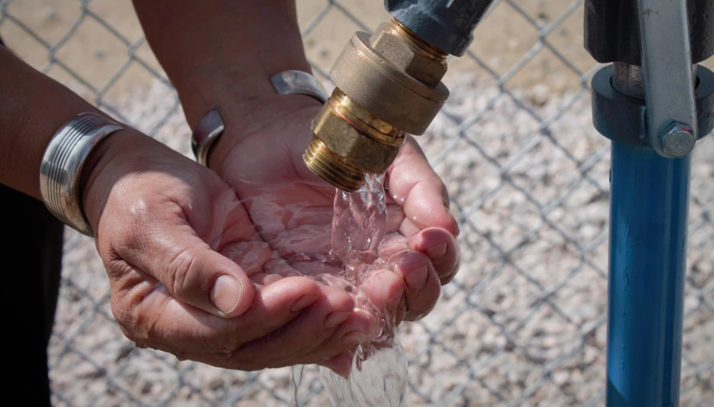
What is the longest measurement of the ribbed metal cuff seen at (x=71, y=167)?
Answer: I'd say 2.4 in.
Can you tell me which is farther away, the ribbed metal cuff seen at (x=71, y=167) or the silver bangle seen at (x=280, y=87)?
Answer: That would be the silver bangle.
